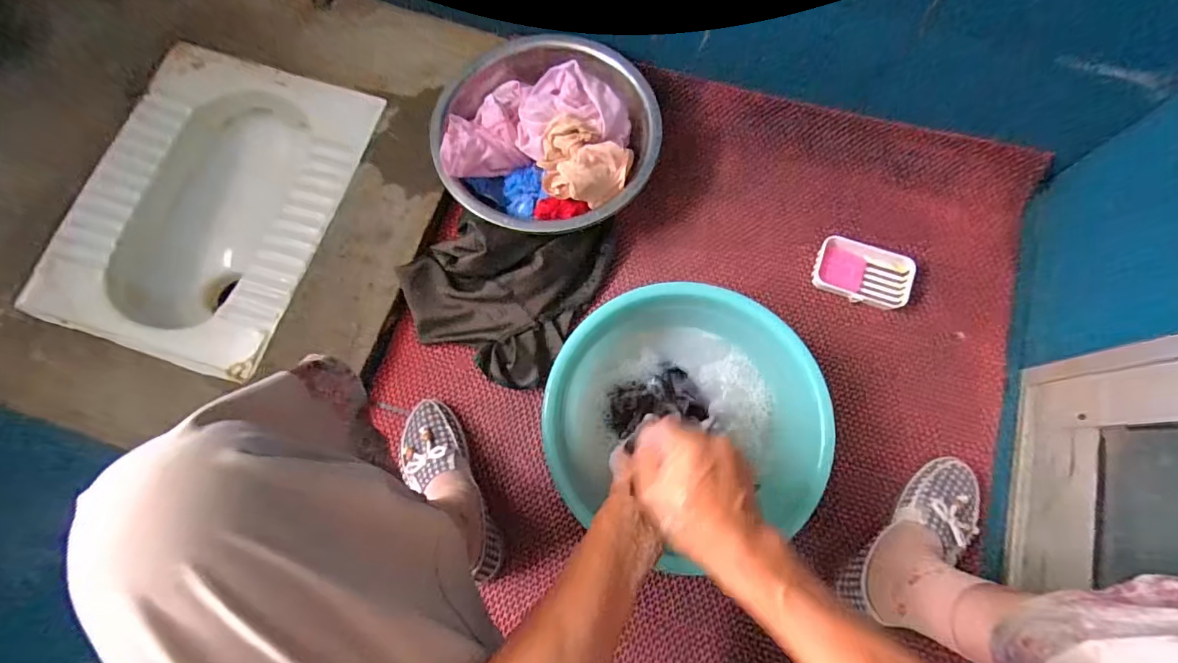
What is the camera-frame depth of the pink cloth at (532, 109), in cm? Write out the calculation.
Edge pixels: (439, 150), (627, 104)
Physical size across the view ≈ 27.9 cm
Size in the image = √((627 − 439)² + (150 − 104)²) = 194 px
Focal length ≈ 500 px
Depth = focal length × physical size ÷ size in the image = 500 × 27.9 ÷ 194 = 71.9 cm
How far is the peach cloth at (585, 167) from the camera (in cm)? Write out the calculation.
Edge pixels: (542, 141), (628, 174)
Physical size across the view ≈ 12.6 cm
Size in the image = √((628 − 542)² + (174 − 141)²) = 92 px
Depth = focal length × physical size ÷ size in the image = 500 × 12.6 ÷ 92 = 68.5 cm
